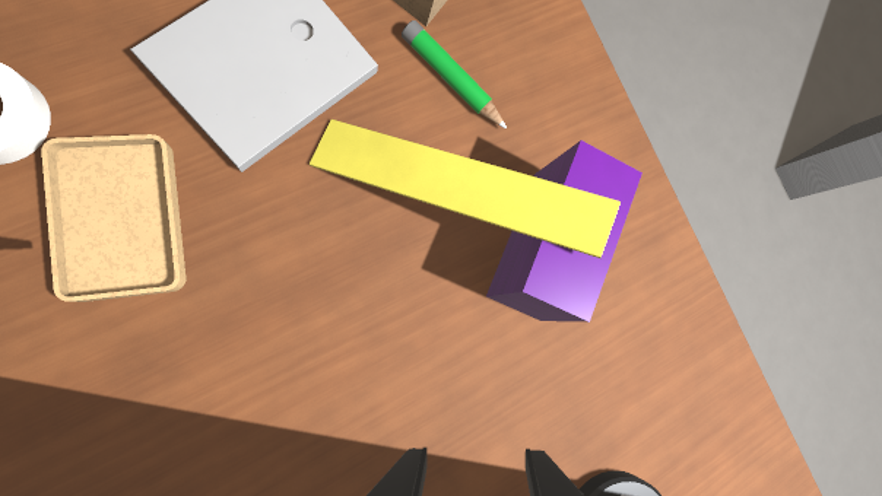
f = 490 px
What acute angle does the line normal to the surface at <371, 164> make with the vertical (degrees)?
27
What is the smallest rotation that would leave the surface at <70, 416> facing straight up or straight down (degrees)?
0
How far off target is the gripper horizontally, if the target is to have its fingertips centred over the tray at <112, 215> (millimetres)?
204
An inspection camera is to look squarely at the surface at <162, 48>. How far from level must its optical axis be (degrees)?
90
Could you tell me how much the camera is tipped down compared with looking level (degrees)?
76
